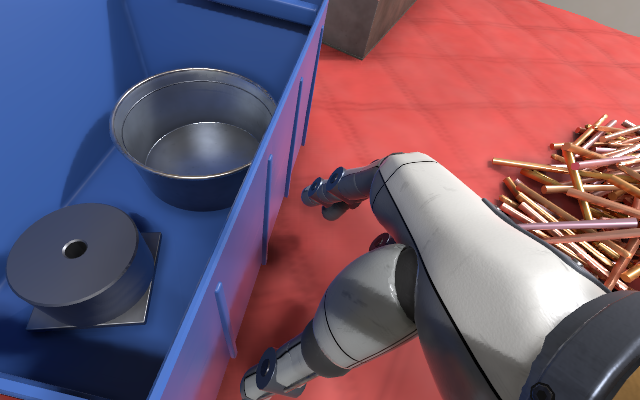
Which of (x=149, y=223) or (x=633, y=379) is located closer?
(x=633, y=379)

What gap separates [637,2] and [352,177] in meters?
1.140

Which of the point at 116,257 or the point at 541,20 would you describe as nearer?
the point at 116,257

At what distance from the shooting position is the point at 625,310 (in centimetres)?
5.7

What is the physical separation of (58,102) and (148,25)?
8.9 cm

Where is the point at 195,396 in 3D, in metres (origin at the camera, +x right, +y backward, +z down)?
(-0.044, -0.119, 0.070)

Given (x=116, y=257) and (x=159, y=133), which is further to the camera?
(x=159, y=133)

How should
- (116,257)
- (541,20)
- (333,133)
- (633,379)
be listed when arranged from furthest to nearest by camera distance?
(541,20) → (333,133) → (116,257) → (633,379)

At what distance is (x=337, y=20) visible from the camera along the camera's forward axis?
38.1 cm

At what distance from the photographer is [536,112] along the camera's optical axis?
394 millimetres

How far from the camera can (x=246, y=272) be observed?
6.54 inches

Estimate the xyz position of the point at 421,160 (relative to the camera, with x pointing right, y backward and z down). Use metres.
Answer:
(0.039, -0.128, -0.015)

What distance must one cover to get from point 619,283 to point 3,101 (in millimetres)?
405

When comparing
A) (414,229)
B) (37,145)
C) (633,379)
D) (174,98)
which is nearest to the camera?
(633,379)

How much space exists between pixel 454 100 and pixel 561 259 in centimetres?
34.7

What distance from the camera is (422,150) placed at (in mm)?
326

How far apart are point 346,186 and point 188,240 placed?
12.5 cm

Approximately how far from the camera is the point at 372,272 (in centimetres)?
9.9

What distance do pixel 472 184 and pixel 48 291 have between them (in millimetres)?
315

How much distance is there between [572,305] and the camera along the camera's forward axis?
0.067 meters

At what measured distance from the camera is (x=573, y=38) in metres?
0.532

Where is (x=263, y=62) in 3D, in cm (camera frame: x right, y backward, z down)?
(-4.3, -25.5, -10.5)

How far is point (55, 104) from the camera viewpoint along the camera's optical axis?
0.204m
